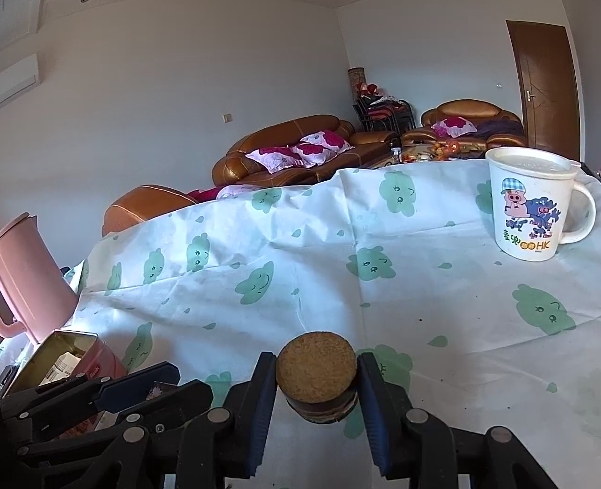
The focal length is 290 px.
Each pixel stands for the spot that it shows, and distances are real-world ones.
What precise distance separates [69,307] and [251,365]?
44.4 cm

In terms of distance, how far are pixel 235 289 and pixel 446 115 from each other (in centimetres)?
386.9

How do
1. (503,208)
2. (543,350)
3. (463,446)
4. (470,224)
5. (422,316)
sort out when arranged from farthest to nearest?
1. (470,224)
2. (503,208)
3. (422,316)
4. (543,350)
5. (463,446)

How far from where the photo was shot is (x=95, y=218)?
196.9 cm

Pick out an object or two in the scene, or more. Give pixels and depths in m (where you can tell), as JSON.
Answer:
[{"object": "pink kettle", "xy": [26, 278]}, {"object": "cartoon mug", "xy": [533, 205], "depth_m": 0.189}, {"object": "round crumb-topped cake", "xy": [317, 374], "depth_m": 0.103}]

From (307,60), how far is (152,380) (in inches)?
167.07

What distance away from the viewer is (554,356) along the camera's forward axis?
0.404 feet

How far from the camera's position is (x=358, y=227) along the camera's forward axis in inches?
13.54

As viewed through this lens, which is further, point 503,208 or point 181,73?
point 181,73

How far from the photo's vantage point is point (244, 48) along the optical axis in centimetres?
275.8

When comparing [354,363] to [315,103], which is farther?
[315,103]

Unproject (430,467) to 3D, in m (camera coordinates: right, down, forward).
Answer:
(0.030, 0.051, 0.047)

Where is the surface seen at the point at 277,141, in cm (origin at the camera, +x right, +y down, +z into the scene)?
(-25.1, -108.8, 289.4)

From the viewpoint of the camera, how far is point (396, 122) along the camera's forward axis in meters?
3.580

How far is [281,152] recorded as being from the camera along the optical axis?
2.563 meters

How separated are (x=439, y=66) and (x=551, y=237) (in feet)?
14.127

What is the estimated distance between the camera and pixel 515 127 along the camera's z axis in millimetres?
2450

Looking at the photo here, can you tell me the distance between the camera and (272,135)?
2919 mm
